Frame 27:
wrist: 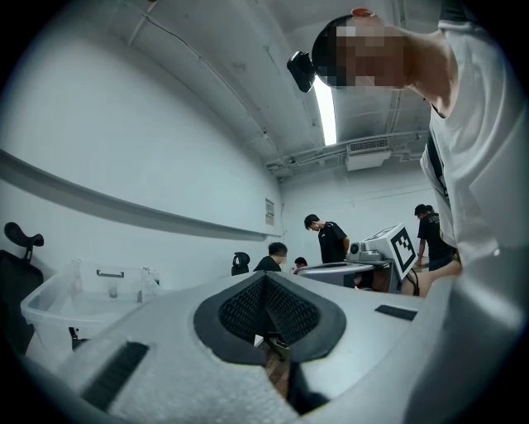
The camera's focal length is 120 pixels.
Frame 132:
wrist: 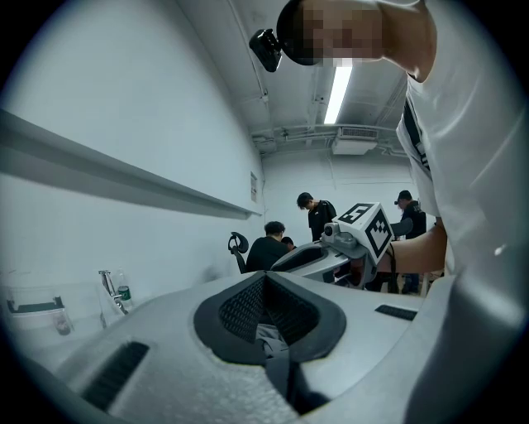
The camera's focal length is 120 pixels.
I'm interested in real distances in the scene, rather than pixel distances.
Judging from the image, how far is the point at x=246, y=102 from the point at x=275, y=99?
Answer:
58 cm
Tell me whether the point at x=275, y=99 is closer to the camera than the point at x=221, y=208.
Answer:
Nope
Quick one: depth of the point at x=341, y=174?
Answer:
269 cm
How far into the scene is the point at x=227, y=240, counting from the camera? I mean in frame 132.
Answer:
155 cm
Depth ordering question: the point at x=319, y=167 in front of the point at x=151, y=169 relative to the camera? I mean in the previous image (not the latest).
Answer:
Nope
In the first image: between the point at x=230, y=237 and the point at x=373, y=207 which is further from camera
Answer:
The point at x=373, y=207
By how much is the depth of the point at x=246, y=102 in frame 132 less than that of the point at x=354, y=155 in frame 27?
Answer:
63 cm
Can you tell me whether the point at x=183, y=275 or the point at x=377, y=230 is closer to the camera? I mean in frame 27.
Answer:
The point at x=183, y=275
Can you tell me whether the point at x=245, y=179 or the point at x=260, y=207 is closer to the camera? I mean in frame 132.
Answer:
The point at x=245, y=179
